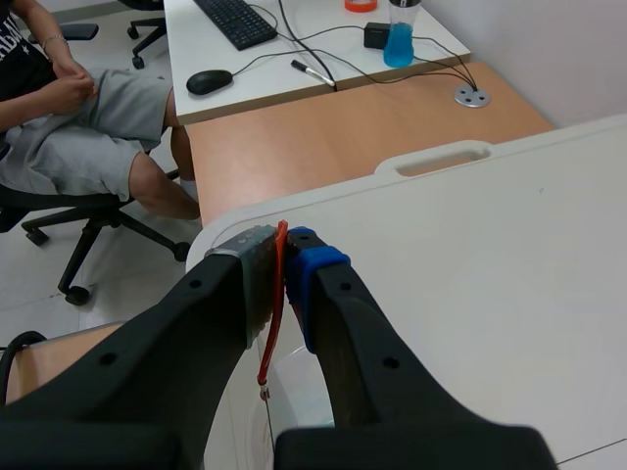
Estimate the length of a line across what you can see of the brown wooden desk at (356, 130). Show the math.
Physical size ≈ 68.2 cm
Edges: (196, 175), (513, 88)
Size in the image = √((513 − 196)² + (175 − 88)²) = 329 px
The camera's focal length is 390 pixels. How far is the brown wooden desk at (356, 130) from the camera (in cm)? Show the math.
Distance from the camera = focal length × physical size / size in the image = 390 × 68.2 / 329 = 80.8 cm
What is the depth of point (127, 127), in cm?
108.2
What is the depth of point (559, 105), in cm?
71.6
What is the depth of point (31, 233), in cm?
139.9
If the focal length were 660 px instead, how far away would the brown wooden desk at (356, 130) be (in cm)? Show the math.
Distance from the camera = focal length × physical size / size in the image = 660 × 68.2 / 329 = 136.8 cm
